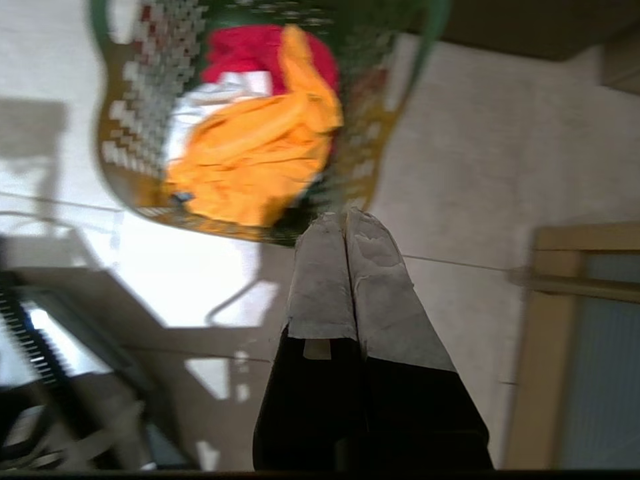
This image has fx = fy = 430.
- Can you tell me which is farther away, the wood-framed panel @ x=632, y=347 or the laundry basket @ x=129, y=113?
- It's the wood-framed panel.
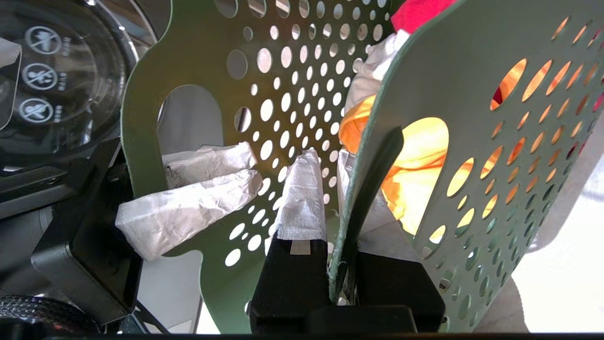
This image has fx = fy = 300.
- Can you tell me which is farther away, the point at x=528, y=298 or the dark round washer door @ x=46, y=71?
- It's the dark round washer door @ x=46, y=71.
